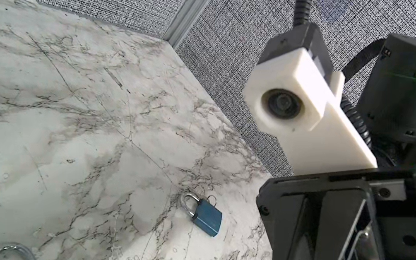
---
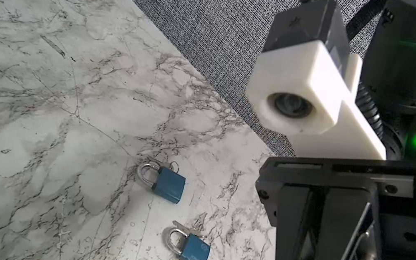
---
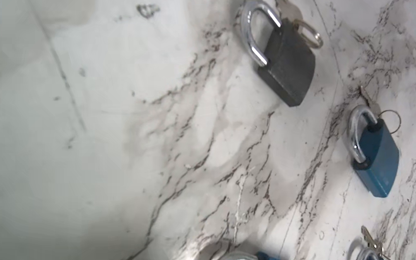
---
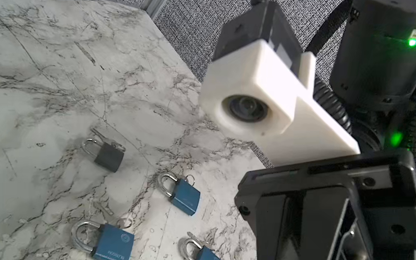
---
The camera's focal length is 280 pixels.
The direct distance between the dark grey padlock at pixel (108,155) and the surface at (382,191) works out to 12.7in.
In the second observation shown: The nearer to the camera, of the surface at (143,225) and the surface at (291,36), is the surface at (291,36).
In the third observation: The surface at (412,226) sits 10.5in from the camera.
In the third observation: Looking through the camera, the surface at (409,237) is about 10.2in away.
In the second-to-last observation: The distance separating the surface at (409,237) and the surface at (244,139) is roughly 9.8in.
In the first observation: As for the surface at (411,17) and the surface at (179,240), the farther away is the surface at (411,17).
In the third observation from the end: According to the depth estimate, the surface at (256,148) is 24.7in from the camera.
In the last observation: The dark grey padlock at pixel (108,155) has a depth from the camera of 14.6in.
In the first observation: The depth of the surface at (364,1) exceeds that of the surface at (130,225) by 11.4in.
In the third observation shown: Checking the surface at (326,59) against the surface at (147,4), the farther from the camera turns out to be the surface at (326,59).
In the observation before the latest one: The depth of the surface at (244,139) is 5.3in.
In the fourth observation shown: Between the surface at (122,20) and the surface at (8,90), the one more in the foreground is the surface at (8,90).
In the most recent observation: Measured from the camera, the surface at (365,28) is 6.6in away.
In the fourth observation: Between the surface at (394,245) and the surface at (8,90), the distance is 15.9in.
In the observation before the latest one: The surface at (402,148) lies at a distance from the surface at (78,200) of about 11.2in.
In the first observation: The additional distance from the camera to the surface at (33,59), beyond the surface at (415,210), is 10.9in.
